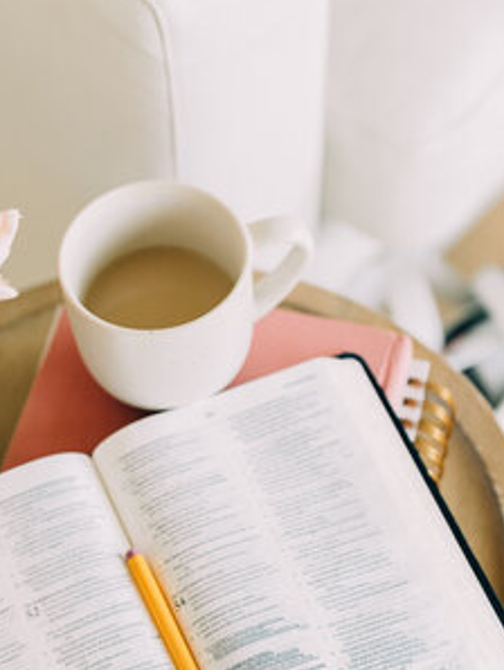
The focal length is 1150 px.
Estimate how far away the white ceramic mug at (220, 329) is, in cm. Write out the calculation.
Edge pixels: (58, 259), (309, 259)
Physical size ≈ 13.5 cm
Size in the image = 309 − 58 = 251 px
Distance from the camera = focal length × physical size ÷ size in the image = 1150 × 13.5 ÷ 251 = 61.9 cm
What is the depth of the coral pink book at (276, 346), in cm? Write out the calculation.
Edge pixels: (22, 409), (411, 340)
Physical size ≈ 23.6 cm
Size in the image = √((411 − 22)² + (409 − 340)²) = 395 px
Distance from the camera = focal length × physical size ÷ size in the image = 1150 × 23.6 ÷ 395 = 68.7 cm
